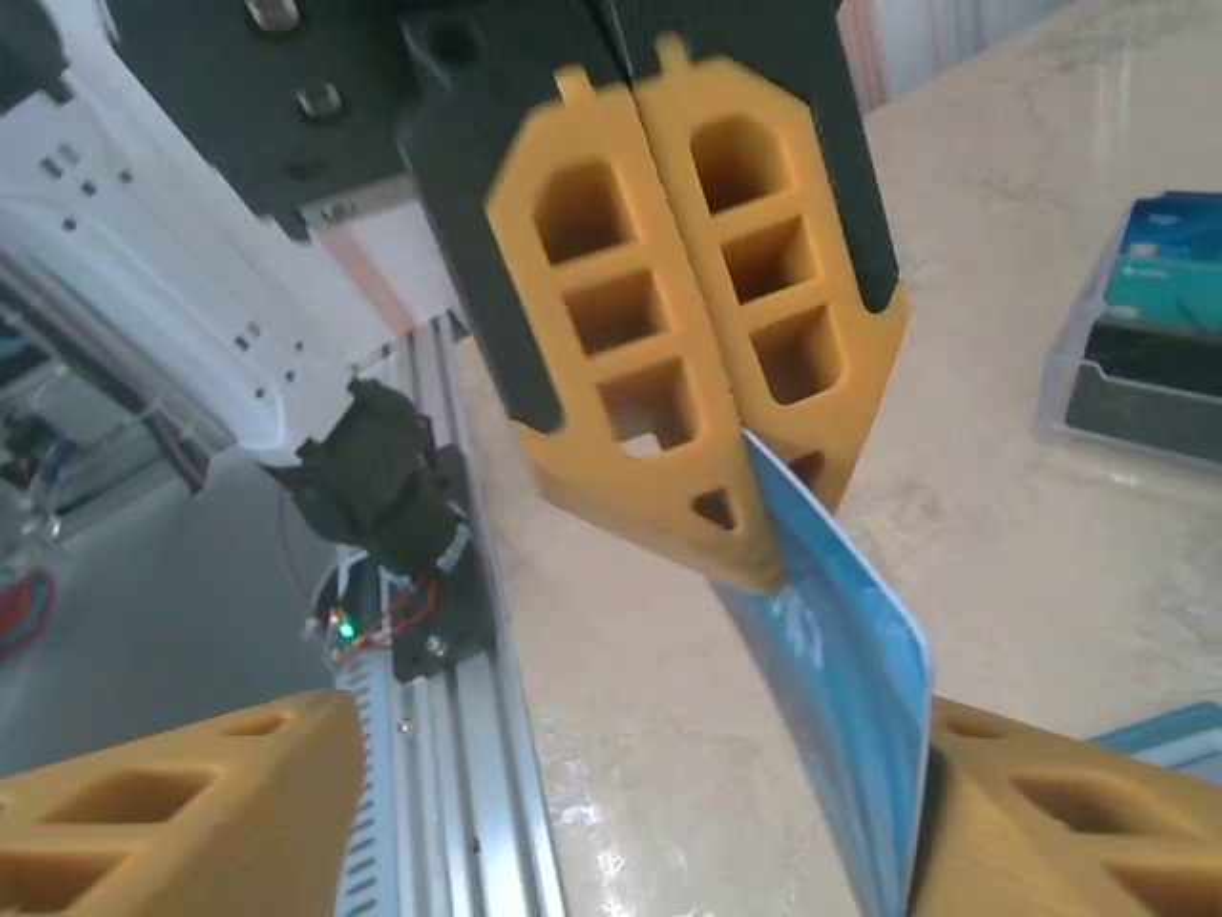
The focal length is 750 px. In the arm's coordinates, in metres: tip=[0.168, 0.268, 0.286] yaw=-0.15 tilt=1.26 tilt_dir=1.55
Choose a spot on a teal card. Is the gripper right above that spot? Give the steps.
Teal card: at (1169, 268)
Where the gripper would land: below the picture
Error right in the picture: about 0.215 m
Error up in the picture: about 0.285 m
Picture right, in the arm's axes = (cos(yaw), sin(yaw)) = (cos(-0.15), sin(-0.15)) = (0.989, -0.149)
Picture up, in the arm's axes = (-sin(yaw), cos(yaw)) = (0.149, 0.989)
Move = error right * picture right + error up * picture up = 0.215 * (0.989, -0.149) + 0.285 * (0.149, 0.989) = (0.255, 0.250) m
New position = tip + move = (0.168, 0.268) + (0.255, 0.250) = (0.423, 0.518) m
Distance to move = sqrt(0.255^2 + 0.250^2) = 0.357 m
Lined up (within 0.02 m)? 0.357 >= 0.02, so no
